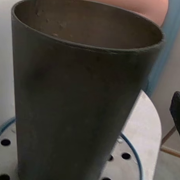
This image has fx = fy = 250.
Q1. Find out if the cup seen at (x=77, y=110) is farther than 3 in from the camera
Write 1 for yes and 0 for no.
A1. 1

Q2. How far does the spot at pixel (x=150, y=146) sit from the cup seen at (x=77, y=110) (inches)? Round it.
A2. 9 in.

Q3. Could you work out the distance between the spot at pixel (x=88, y=170) and the spot at pixel (x=0, y=57) (inches)? Round it.
A3. 4 in.

Q4. Say the depth of the spot at pixel (x=2, y=145). Answer in inches. Round it.
A4. 8 in.

Q5. The spot at pixel (x=88, y=170) and the spot at pixel (x=150, y=146): which of them is farther from the lens?
A5. The spot at pixel (x=150, y=146).

Q6. What distance is there between the spot at pixel (x=155, y=34) and the spot at pixel (x=10, y=75) (inches)? Round it.
A6. 4 in.

Q7. What's the depth to the spot at pixel (x=0, y=57) (inches)? Round it.
A7. 7 in.

Q8. How far is the spot at pixel (x=27, y=35) to the spot at pixel (x=2, y=145) (inches)? Round it.
A8. 5 in.

